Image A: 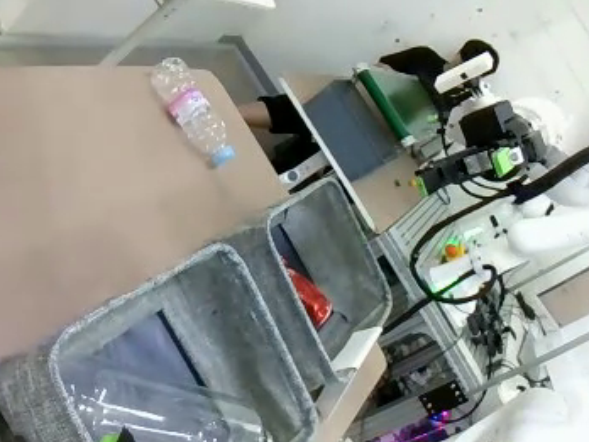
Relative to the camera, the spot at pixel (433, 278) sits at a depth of 7 ft.
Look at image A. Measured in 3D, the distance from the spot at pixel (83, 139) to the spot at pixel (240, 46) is 11 ft.
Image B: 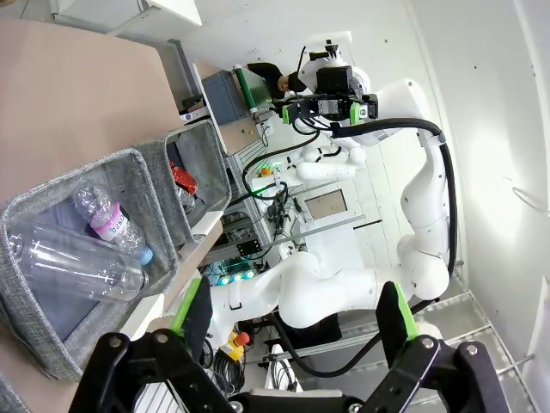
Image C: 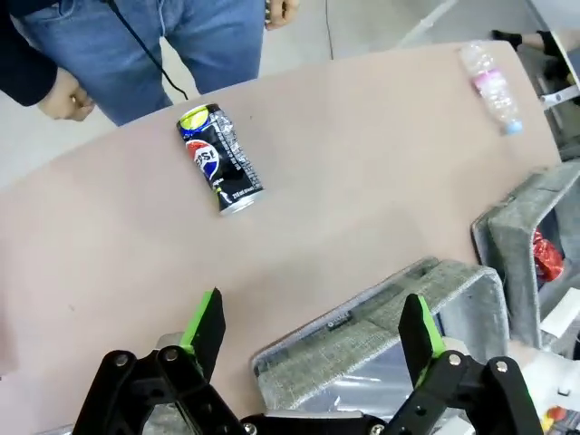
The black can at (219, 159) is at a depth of 1 ft.
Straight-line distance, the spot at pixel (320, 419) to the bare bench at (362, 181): 1 ft.
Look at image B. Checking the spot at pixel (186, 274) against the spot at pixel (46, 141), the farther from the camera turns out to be the spot at pixel (186, 274).
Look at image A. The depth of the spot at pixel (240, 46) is 13 ft.
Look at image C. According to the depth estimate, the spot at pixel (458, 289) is 1 ft from the camera.
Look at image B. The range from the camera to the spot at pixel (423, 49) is 9 ft.
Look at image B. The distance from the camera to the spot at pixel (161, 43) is 10 ft.
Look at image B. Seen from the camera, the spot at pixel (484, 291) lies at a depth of 10 ft.
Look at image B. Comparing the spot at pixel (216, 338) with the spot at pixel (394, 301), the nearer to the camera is the spot at pixel (394, 301).
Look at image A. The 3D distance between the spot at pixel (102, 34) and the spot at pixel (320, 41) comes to 5 ft.
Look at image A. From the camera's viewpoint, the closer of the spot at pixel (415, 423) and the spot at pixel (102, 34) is the spot at pixel (415, 423).
